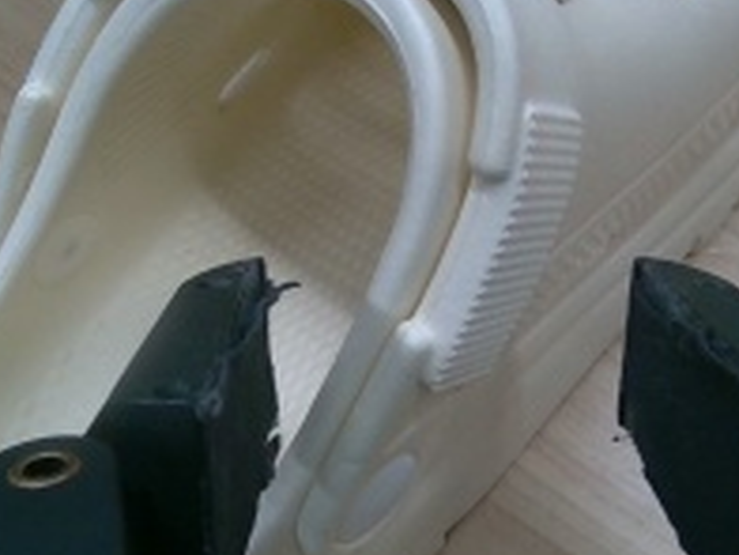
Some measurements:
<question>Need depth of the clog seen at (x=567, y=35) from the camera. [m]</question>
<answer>0.090 metres</answer>
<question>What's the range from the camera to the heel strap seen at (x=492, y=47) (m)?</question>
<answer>0.081 metres</answer>
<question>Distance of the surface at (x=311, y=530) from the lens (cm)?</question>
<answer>10.3 centimetres</answer>
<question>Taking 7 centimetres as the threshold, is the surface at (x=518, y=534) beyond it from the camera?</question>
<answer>yep</answer>
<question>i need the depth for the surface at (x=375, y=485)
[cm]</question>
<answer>12.2 centimetres</answer>
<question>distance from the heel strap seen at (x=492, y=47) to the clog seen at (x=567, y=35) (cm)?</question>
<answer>1.4 centimetres</answer>
